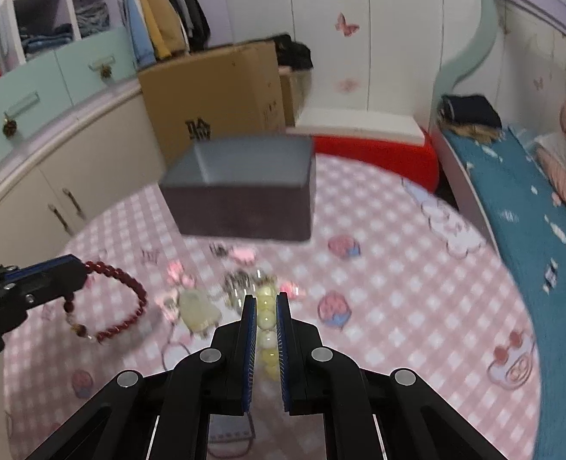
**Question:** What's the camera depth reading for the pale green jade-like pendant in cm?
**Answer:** 20.4 centimetres

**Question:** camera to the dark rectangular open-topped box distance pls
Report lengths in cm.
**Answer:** 22.5 centimetres

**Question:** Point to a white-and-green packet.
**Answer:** No white-and-green packet in view, so I can't say.

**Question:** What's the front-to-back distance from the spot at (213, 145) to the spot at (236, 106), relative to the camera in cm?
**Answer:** 50.0 centimetres

